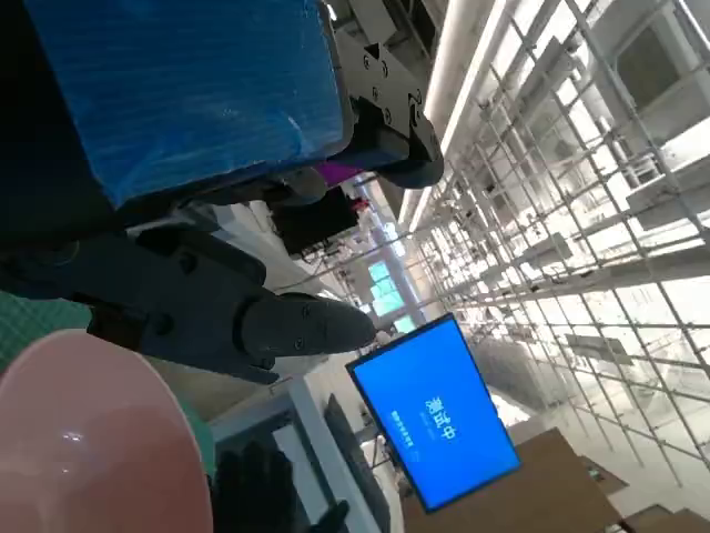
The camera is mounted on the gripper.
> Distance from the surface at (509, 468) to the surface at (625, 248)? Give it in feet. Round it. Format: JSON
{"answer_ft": 11}
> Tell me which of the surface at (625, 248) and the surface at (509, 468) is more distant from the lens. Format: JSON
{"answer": "surface at (625, 248)"}
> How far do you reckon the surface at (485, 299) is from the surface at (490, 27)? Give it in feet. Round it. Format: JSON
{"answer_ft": 13}
